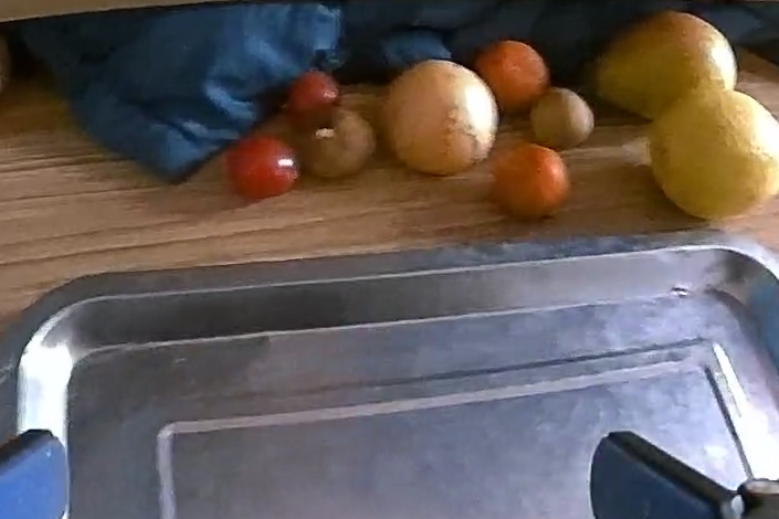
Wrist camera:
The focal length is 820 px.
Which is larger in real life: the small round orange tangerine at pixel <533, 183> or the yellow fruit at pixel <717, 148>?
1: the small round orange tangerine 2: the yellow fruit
2

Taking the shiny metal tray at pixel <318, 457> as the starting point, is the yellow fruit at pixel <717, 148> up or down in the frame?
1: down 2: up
2

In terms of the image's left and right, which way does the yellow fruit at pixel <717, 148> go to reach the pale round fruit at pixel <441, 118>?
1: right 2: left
2

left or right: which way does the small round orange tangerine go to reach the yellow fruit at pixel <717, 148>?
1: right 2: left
1

